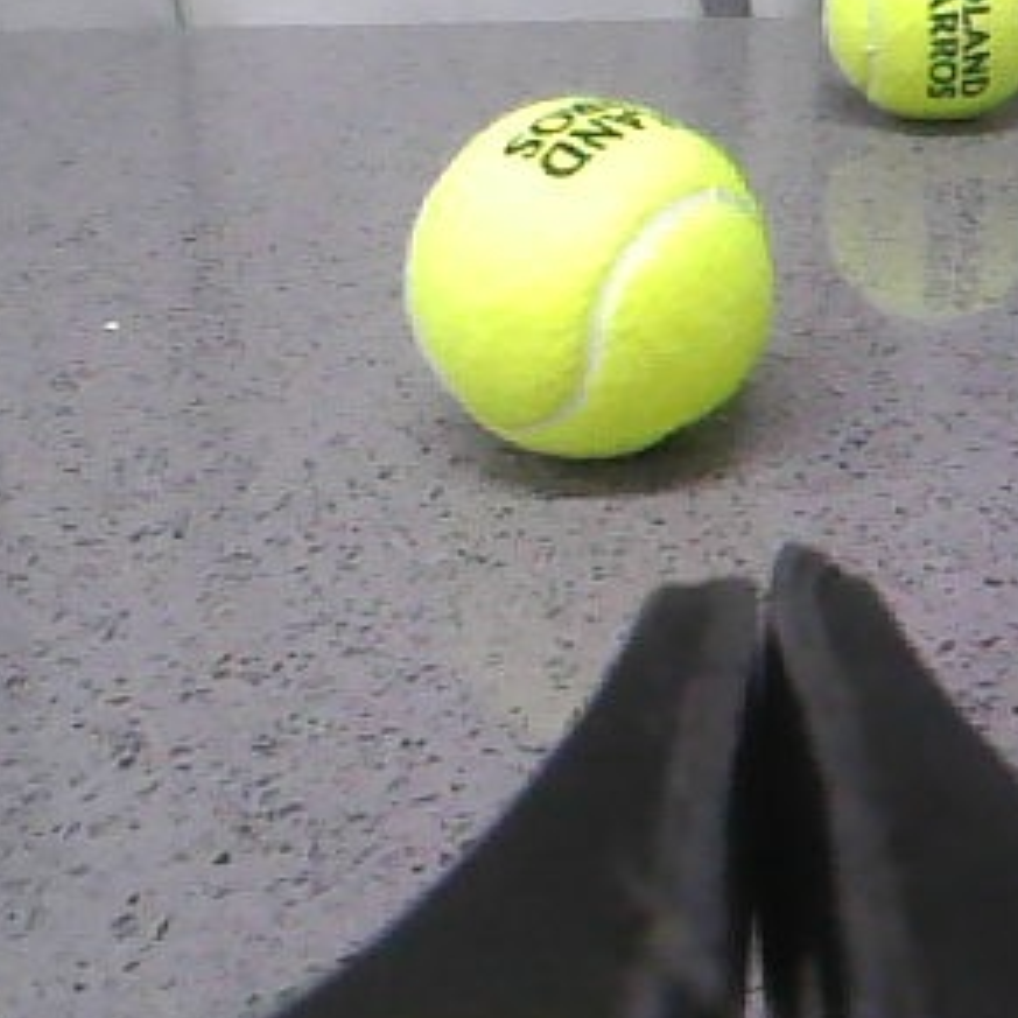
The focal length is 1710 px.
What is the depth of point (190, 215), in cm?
46.8
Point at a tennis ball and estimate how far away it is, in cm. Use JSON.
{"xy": [589, 250], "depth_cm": 29.5}
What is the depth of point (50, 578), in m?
0.299
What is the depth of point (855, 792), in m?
0.087
